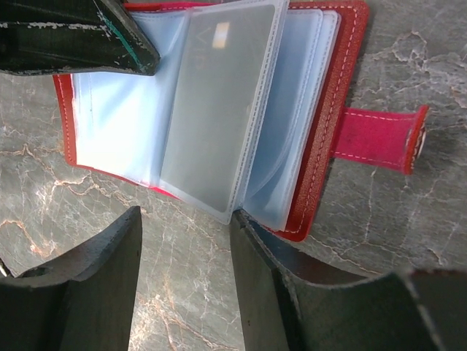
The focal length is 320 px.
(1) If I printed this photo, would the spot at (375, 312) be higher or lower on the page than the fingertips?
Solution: Lower.
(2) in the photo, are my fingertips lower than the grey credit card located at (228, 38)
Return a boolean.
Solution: True.
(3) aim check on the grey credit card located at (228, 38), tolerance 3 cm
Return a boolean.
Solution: False
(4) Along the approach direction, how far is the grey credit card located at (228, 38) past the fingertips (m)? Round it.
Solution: 0.05 m.
